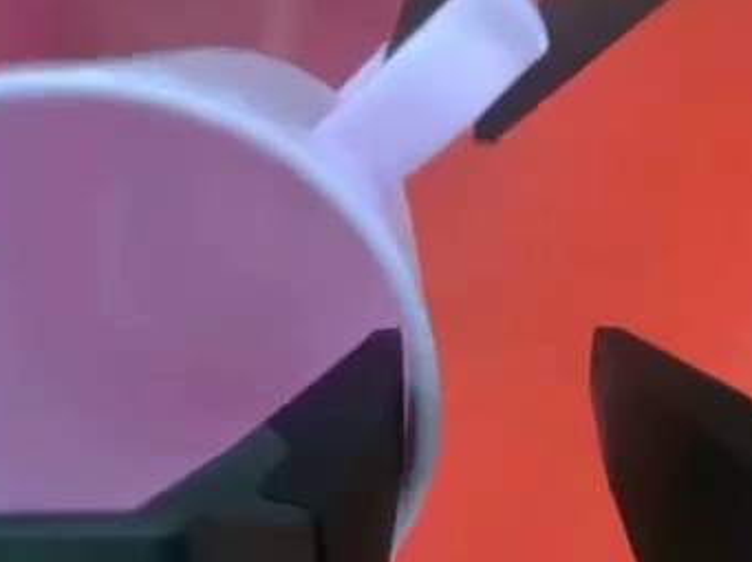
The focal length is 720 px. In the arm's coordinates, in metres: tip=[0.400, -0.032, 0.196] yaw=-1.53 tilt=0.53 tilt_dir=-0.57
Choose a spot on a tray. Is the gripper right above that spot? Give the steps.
Tray: pixel (728, 201)
Where the gripper would land: (309, 318)
Error right in the image ~ 0.215 m
Error up in the image ~ 0.057 m
Image right, in the arm's axes = (cos(yaw), sin(yaw)) = (cos(-1.53), sin(-1.53)) = (0.041, -0.999)
Image up, in the arm's axes = (-sin(yaw), cos(yaw)) = (0.999, 0.041)
Move = error right * image right + error up * image up = 0.215 * (0.041, -0.999) + 0.057 * (0.999, 0.041) = (0.066, -0.212) m
Target = tip + move = (0.400, -0.032) + (0.066, -0.212) = (0.466, -0.244) m
Distance to move = sqrt(0.066**2 + (-0.212)**2) = 0.222 m
Lined up (within 0.02 m)? 0.222 >= 0.02, so no
